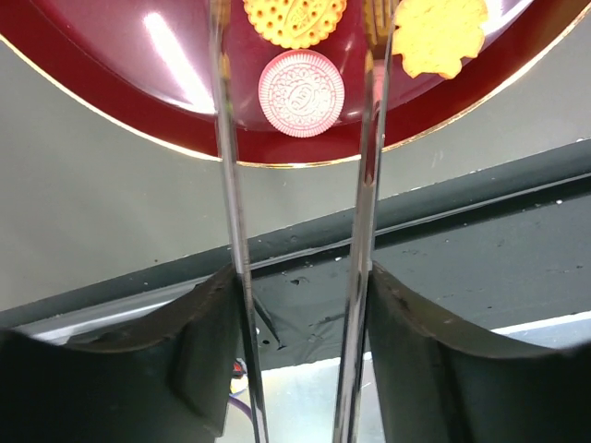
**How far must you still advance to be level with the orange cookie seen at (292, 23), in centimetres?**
9

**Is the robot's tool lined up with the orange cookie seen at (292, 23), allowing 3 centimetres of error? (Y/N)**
N

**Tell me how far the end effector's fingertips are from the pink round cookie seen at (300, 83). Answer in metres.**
0.10

